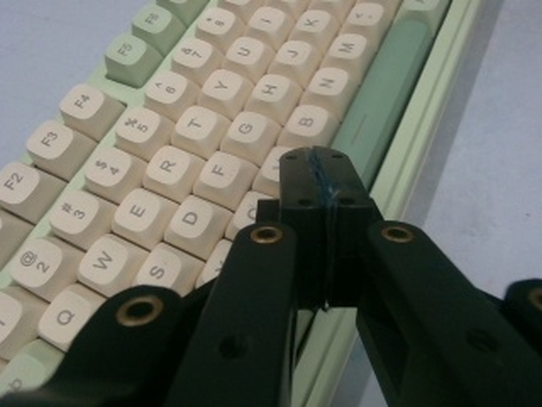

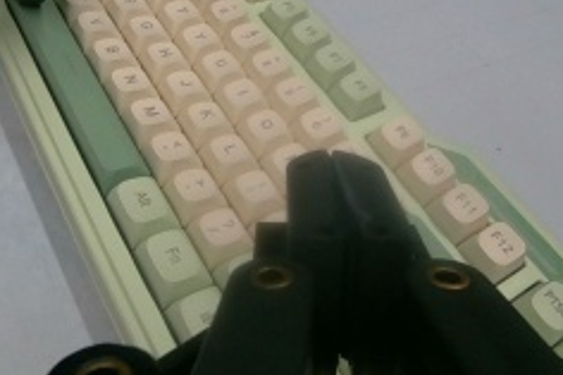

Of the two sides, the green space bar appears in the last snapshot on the left.
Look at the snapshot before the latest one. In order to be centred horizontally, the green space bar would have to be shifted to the left.
